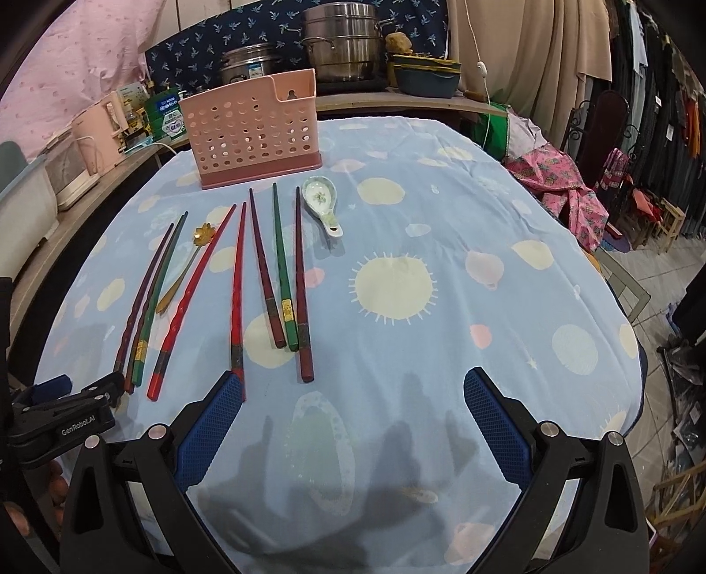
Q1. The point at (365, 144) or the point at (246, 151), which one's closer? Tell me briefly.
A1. It's the point at (246, 151).

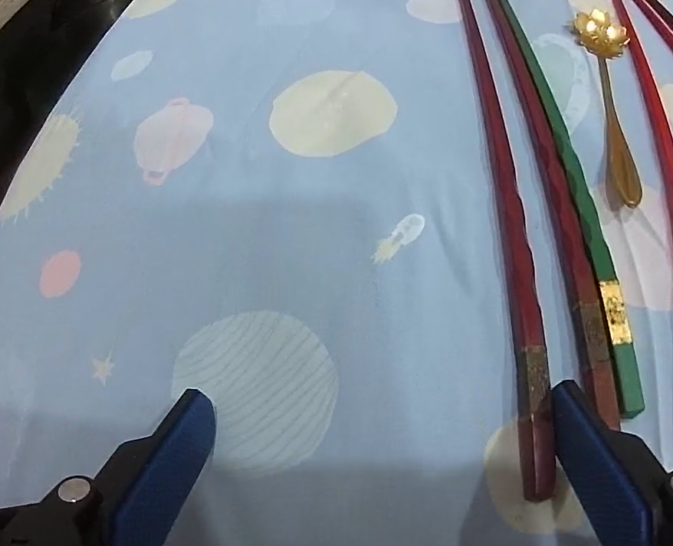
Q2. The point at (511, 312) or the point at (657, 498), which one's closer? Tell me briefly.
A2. It's the point at (657, 498).

